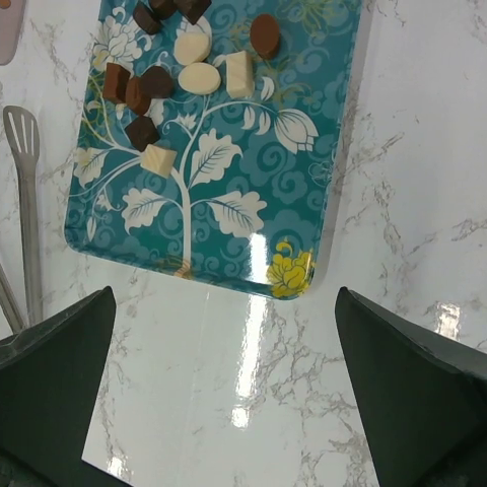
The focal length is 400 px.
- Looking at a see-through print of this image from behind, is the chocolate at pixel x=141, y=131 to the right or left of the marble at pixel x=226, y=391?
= right
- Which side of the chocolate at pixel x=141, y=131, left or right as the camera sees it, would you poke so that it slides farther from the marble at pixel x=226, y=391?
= right
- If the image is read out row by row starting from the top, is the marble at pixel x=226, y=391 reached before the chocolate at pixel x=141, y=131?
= no
